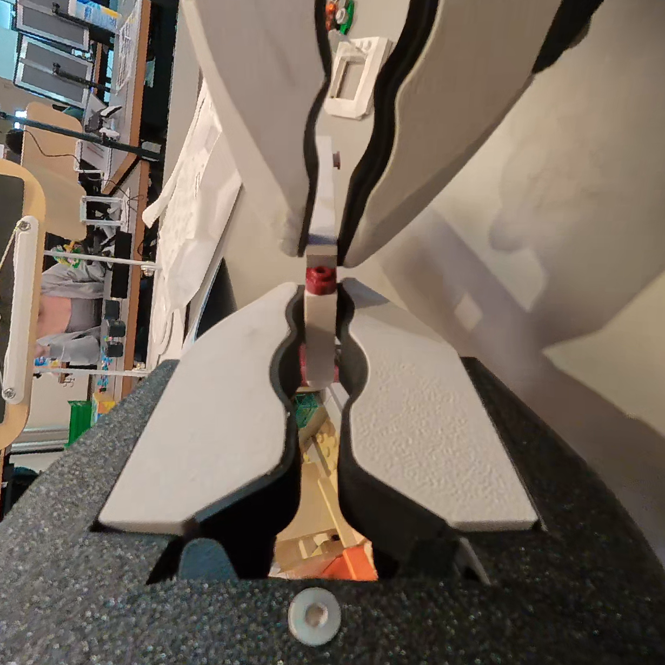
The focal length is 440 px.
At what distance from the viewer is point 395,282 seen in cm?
21.2

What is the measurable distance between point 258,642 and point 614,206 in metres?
0.147

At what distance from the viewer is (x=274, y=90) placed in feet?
0.260

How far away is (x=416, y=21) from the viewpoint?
8.0 cm

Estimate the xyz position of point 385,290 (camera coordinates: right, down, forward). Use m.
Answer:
(0.026, -0.022, 0.219)

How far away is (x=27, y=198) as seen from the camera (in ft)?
1.610

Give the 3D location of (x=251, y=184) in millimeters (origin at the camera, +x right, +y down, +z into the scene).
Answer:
(-18, -34, 96)

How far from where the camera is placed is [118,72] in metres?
1.914

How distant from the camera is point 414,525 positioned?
0.067m

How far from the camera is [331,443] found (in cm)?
21.3

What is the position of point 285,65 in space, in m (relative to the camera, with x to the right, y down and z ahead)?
(-0.009, -0.048, 0.077)

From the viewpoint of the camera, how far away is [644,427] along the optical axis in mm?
126

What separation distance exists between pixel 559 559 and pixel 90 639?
59mm

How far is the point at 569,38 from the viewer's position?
7.8 centimetres
